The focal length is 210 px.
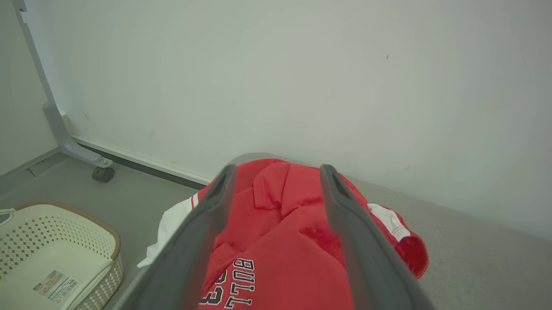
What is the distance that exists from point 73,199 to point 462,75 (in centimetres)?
117.4

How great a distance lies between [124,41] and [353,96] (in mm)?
574

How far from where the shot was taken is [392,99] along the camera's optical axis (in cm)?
46.8

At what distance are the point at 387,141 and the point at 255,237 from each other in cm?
42.1

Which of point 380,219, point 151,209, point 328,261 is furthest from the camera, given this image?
point 151,209

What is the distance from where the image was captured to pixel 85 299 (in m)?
0.399

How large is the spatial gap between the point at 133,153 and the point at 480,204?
1.115 m

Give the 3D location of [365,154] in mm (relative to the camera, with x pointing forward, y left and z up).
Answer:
(553, -232, -12)

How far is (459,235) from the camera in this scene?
1.221 feet

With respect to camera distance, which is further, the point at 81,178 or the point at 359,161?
the point at 81,178

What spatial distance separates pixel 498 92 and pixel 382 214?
1.299 feet

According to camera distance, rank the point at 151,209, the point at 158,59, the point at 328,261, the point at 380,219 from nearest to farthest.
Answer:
the point at 328,261 → the point at 380,219 → the point at 158,59 → the point at 151,209

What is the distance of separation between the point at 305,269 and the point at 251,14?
1.513 feet

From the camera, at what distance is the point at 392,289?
0.051 m

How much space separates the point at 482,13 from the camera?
0.354m

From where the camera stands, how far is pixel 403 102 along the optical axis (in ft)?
1.530

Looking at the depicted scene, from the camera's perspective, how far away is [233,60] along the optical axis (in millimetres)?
485

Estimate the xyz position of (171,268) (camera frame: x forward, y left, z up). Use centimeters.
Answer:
(5.9, 3.0, -3.4)

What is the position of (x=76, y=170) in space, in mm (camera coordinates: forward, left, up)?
(796, 793, -83)

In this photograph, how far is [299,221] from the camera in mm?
223

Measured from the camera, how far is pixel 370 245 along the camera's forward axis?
63 mm

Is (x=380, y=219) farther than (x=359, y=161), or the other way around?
(x=359, y=161)
